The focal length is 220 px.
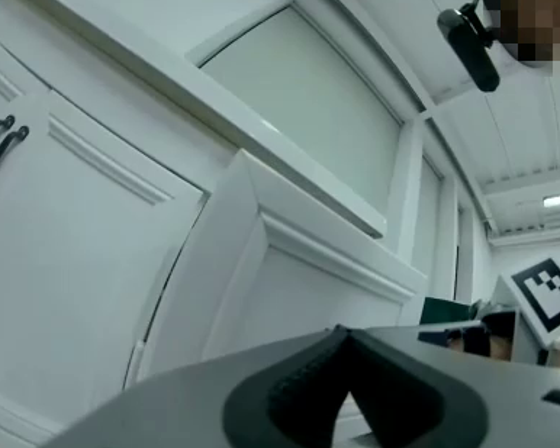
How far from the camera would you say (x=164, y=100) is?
1.039 ft

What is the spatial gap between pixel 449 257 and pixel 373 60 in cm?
210.1

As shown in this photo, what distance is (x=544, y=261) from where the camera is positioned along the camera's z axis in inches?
3.48

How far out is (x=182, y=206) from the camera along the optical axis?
12.56 inches

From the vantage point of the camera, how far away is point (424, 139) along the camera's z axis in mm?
1955

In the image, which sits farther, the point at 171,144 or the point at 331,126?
the point at 331,126

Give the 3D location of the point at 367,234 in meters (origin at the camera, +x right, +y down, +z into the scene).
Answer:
(0.199, 0.024, 0.472)

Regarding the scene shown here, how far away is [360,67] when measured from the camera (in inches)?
64.49

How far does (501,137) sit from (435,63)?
48.79 inches

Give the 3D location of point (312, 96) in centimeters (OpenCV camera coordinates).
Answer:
(18.0, -87.2, 136.4)

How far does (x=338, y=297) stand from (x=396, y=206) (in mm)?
1562

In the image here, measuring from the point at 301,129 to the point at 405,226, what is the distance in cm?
99.7

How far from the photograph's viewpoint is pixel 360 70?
1.652 metres

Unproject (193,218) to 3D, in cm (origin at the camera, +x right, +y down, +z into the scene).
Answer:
(-12.5, -0.8, 32.6)

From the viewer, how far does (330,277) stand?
18.1 cm

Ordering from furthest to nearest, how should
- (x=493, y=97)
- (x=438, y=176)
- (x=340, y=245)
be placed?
(x=438, y=176) → (x=493, y=97) → (x=340, y=245)

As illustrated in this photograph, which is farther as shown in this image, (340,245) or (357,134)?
(357,134)

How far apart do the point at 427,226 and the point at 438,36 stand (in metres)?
1.890

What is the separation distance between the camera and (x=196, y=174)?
1.094 ft

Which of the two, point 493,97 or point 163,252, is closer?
point 163,252

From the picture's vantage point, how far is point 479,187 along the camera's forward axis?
2.171 metres

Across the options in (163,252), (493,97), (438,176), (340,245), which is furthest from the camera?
(438,176)

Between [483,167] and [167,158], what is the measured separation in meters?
3.408
